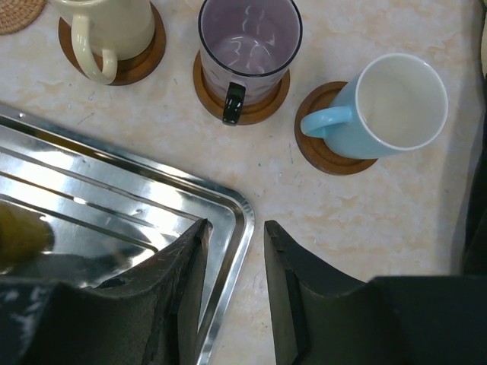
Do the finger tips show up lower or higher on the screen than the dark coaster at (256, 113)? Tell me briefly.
In the shot, the finger tips appear lower than the dark coaster at (256, 113).

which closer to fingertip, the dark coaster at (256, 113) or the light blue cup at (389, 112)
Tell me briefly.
It's the dark coaster.

